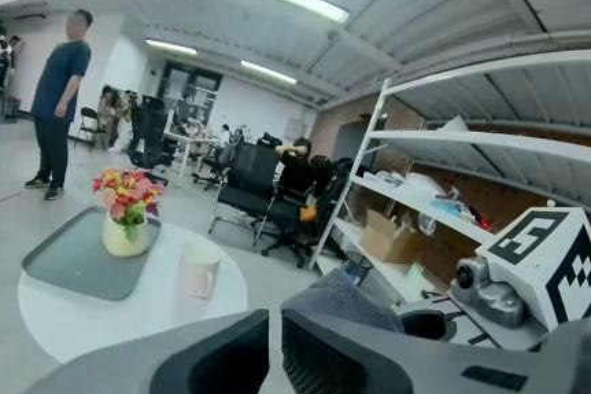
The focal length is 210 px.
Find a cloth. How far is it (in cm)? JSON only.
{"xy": [332, 295], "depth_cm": 13.4}
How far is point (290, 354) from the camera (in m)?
0.096
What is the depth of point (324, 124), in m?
4.620
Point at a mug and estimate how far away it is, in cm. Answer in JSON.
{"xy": [198, 267], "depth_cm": 35.6}
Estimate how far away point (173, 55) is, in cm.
444.1
